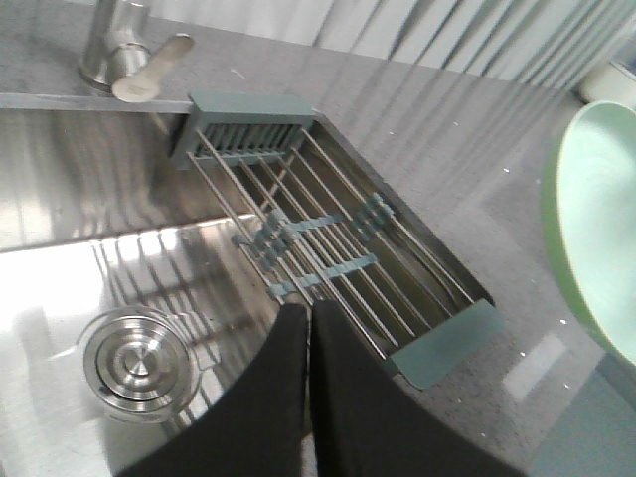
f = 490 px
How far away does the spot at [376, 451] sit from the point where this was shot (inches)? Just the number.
2.4
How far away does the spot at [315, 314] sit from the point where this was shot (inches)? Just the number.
4.3
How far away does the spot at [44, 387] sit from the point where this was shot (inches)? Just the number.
17.7
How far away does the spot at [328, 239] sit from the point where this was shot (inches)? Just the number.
24.4
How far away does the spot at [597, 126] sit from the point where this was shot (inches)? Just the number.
14.2
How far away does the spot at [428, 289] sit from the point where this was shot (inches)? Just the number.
22.4
